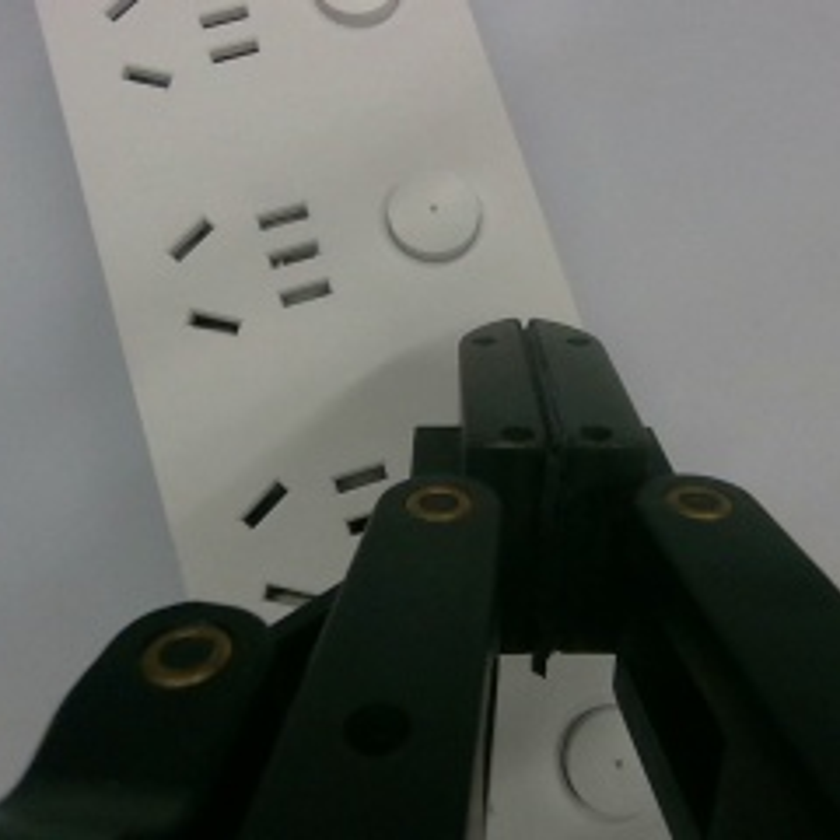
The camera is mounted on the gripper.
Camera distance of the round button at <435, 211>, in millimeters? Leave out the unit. 121
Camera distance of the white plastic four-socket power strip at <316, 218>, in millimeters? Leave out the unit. 121
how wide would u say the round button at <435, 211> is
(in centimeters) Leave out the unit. 1.4
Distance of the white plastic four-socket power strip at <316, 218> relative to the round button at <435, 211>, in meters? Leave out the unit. 0.019
